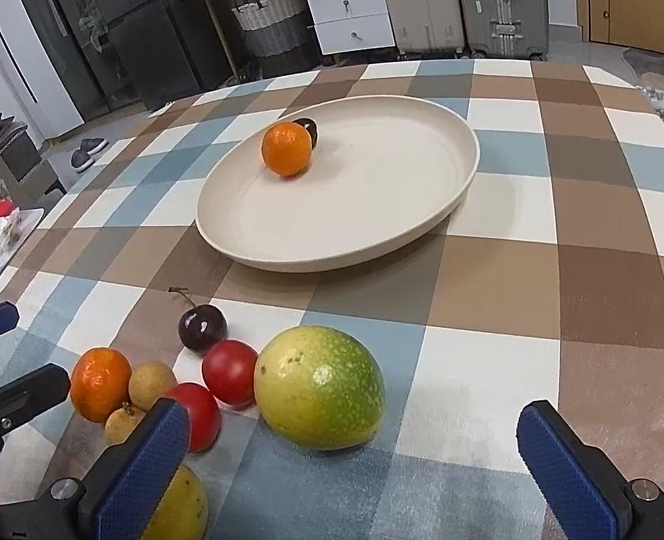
**Question:** Check whether the spot at (7, 229) lies at a greater depth than the spot at (303, 444).
1. No
2. Yes
**Answer:** 2

**Question:** Check whether the spot at (330, 97) lies at a greater depth than the spot at (201, 281).
1. No
2. Yes
**Answer:** 2

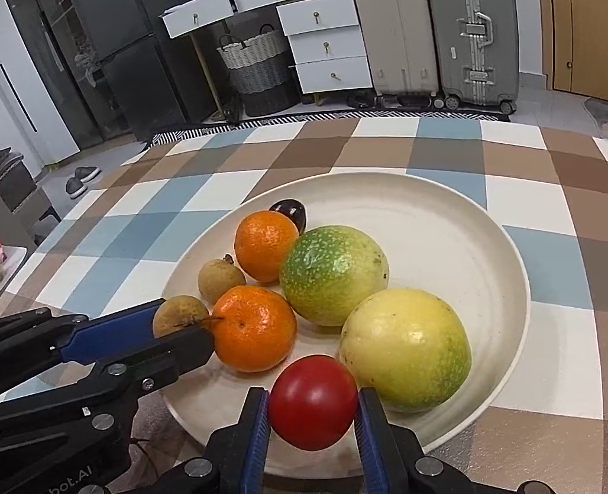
**Question:** Check whether the spot at (449, 428) lies at a greater depth than the spot at (347, 209).
1. No
2. Yes
**Answer:** 1

**Question:** Check whether the spot at (589, 254) lies at a greater depth than the spot at (377, 334).
1. No
2. Yes
**Answer:** 2

